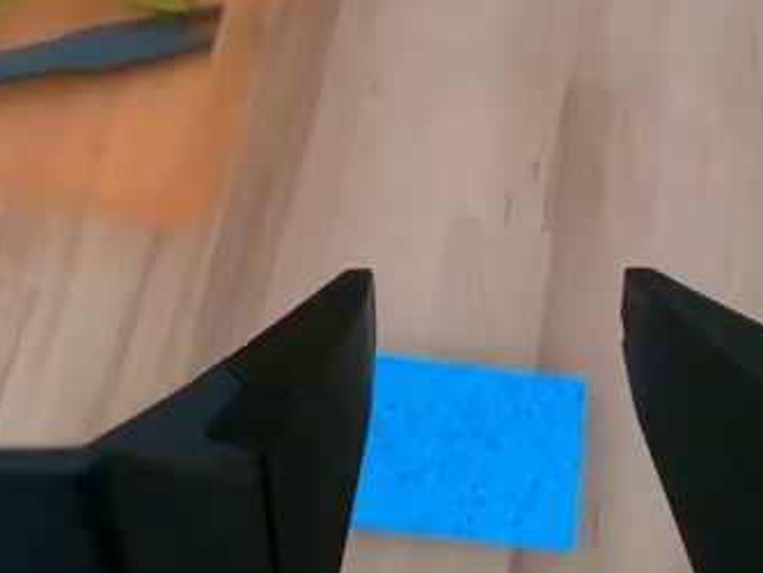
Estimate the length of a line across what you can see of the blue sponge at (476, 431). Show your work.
Physical size ≈ 6.3 cm
Opposite edges: (463, 539), (484, 367)
Apparent size = √((484 - 463)² + (539 - 367)²) = 173 px
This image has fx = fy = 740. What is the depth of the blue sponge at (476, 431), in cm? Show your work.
Depth = focal length × physical size / apparent size = 740 × 6.3 / 173 = 26.9 cm
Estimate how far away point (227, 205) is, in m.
0.315
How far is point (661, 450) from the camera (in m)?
0.092
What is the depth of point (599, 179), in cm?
33.0
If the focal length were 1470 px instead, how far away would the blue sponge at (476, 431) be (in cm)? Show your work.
Depth = focal length × physical size / apparent size = 1470 × 6.3 / 173 = 53.5 cm
